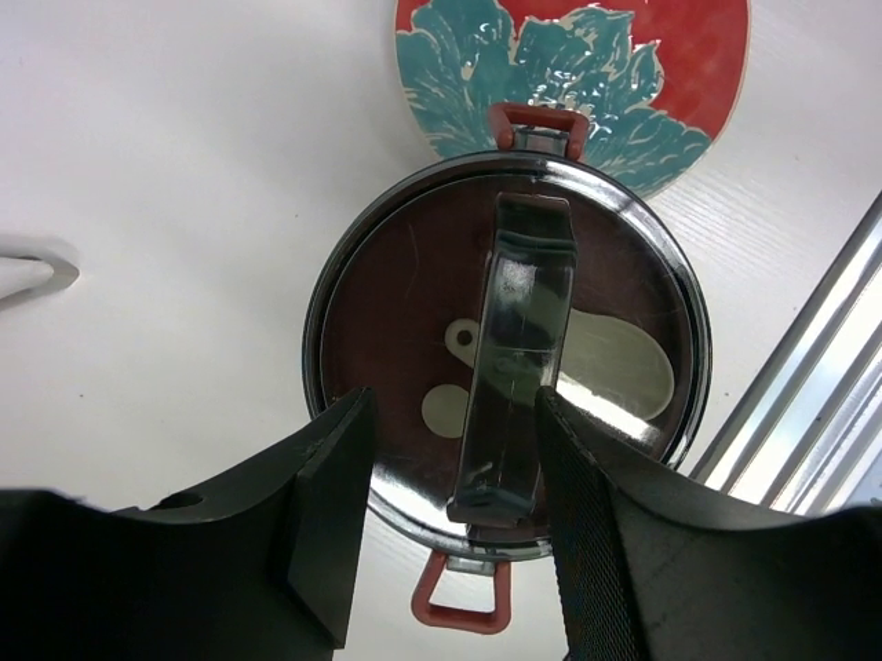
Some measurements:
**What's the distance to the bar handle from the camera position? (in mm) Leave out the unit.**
149

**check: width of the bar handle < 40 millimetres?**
Yes

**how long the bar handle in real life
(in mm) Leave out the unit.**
105

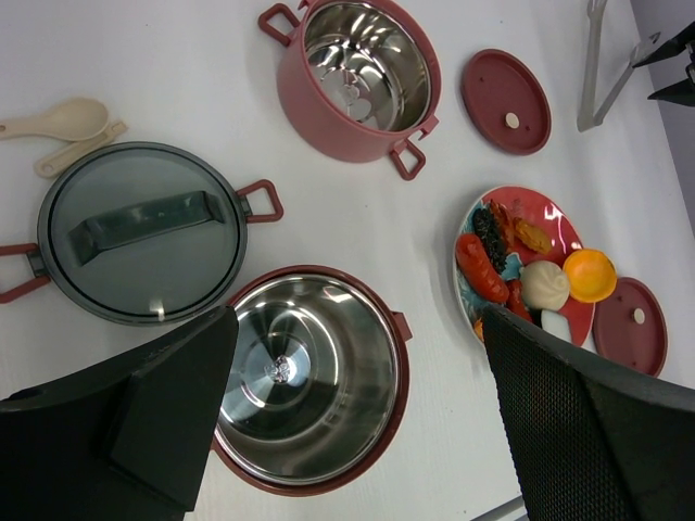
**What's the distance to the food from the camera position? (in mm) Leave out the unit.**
473

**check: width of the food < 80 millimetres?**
Yes

